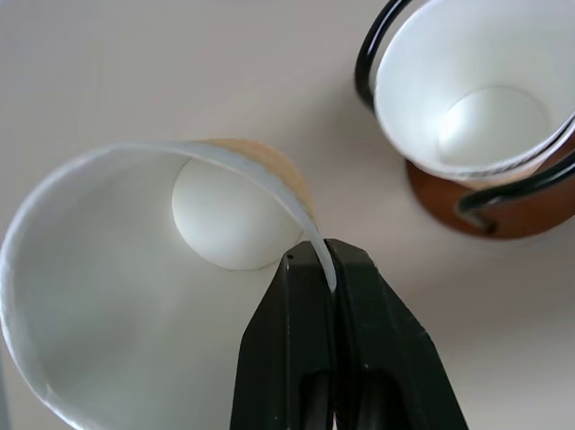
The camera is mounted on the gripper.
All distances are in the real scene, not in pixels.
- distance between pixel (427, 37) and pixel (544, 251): 14.4 cm
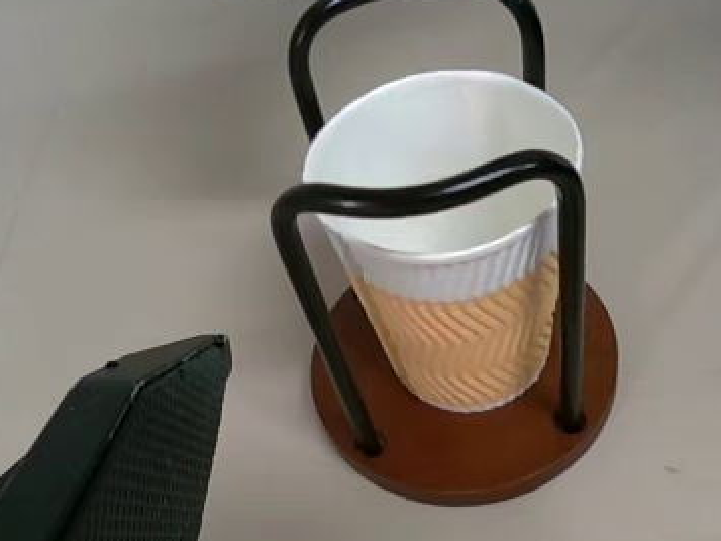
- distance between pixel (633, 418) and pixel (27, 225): 28.3 cm
